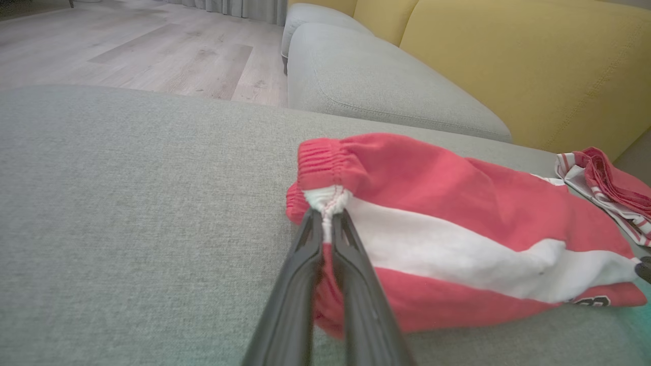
yellow backrest position in the image - [508, 66]
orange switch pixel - not found
